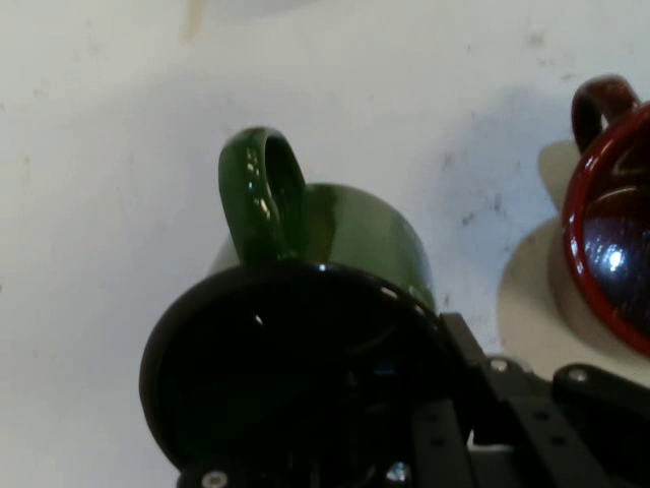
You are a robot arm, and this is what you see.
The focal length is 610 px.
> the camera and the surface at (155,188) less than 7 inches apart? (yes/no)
no
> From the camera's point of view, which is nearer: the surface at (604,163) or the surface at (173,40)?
the surface at (604,163)
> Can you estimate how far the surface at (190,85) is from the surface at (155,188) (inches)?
~2.5 inches
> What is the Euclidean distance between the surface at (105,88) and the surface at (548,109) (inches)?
~9.9 inches
